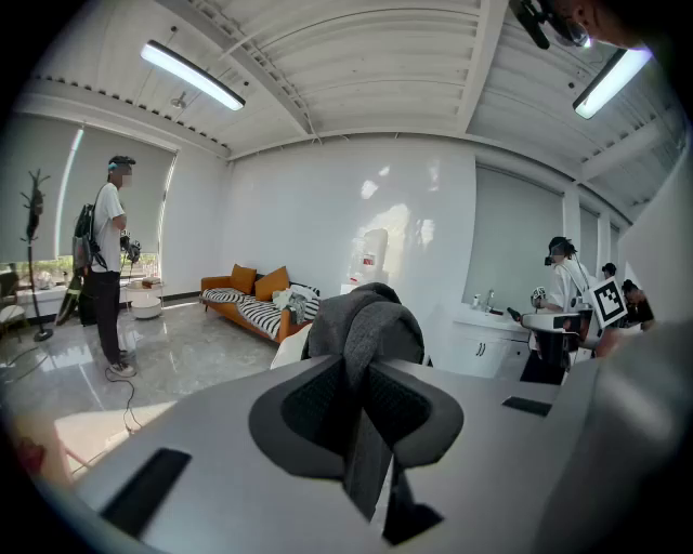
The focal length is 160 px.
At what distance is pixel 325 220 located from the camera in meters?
1.927

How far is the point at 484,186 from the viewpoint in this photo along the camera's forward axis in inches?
54.23

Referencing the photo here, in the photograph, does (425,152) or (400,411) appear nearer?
(400,411)

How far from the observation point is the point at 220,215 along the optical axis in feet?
8.089

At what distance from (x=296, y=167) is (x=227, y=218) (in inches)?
60.76

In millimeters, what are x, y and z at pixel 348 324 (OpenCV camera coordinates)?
(0, 32, 109)

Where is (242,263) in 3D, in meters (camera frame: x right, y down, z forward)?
(-1.712, -0.221, 2.370)

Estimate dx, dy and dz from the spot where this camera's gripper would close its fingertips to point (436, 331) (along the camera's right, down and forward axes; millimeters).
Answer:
(929, 524, 1449)

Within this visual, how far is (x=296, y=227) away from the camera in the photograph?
6.728 feet

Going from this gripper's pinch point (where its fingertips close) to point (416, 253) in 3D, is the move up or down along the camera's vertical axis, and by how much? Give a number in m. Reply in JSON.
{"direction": "up", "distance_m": 0.304}

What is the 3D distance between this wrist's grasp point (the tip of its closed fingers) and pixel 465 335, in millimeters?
1491

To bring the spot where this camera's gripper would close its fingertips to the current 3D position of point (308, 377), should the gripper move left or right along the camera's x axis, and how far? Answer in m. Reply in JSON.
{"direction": "left", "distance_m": 0.029}

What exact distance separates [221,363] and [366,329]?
175.5 centimetres

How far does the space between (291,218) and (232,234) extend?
1.271 meters

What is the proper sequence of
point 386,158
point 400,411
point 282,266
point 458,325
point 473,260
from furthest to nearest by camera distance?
1. point 282,266
2. point 386,158
3. point 473,260
4. point 458,325
5. point 400,411

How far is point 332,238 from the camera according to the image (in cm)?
191.9

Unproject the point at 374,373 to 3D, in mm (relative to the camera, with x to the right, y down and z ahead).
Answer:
(16, 59, 90)

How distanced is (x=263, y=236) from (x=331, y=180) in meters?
1.254

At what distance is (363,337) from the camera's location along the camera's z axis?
0.105 meters

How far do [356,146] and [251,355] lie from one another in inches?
105.18

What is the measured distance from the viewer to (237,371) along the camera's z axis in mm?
1147

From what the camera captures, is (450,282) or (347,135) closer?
(450,282)

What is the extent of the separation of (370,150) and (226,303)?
254.3 centimetres

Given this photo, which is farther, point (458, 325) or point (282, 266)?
point (282, 266)

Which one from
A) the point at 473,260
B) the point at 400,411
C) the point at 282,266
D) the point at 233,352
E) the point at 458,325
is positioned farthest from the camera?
the point at 282,266

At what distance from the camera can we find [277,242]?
7.040ft

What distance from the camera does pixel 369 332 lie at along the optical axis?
10.7 cm
